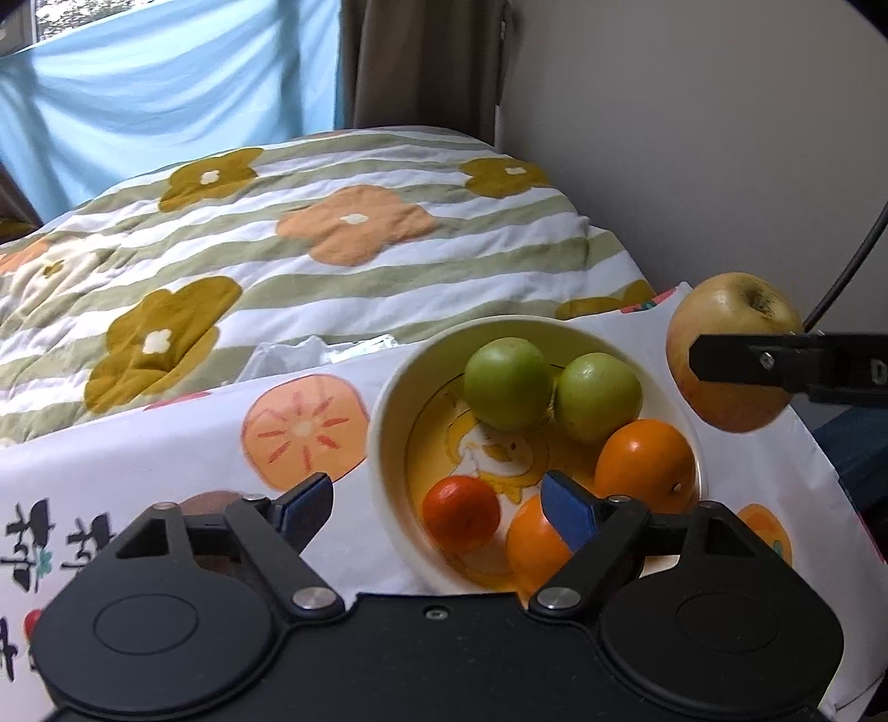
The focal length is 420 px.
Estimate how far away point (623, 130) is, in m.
0.775
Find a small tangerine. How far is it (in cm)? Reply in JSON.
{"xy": [461, 514], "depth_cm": 18.8}
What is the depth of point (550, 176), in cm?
108.3
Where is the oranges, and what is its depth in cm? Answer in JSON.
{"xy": [647, 467], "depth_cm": 18.8}
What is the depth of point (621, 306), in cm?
61.3
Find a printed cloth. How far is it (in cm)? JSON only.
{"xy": [167, 445], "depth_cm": 23.2}
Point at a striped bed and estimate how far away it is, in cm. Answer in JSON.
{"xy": [333, 222], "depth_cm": 71.5}
